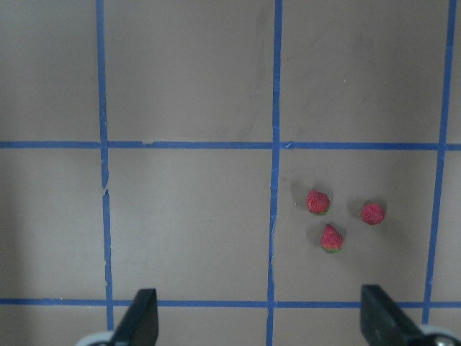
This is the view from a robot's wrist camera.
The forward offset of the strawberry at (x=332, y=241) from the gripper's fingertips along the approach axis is 30.2 cm.
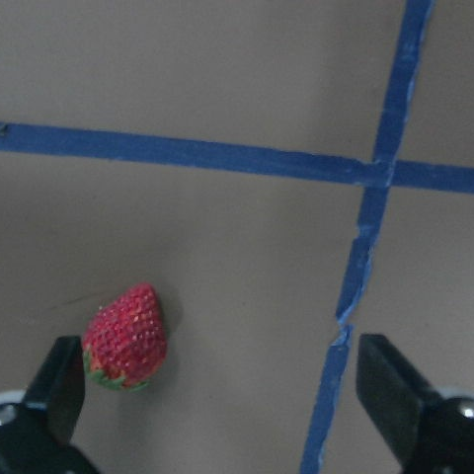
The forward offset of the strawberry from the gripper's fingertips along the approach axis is 0.8 cm.
